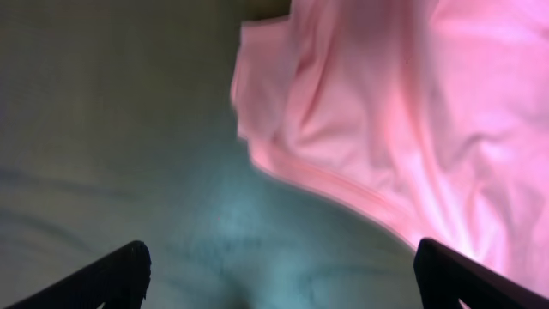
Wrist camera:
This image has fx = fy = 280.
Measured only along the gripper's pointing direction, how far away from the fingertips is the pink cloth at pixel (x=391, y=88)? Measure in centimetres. About 15.9 cm
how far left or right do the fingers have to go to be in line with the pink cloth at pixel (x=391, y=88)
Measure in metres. Right: 0.095 m
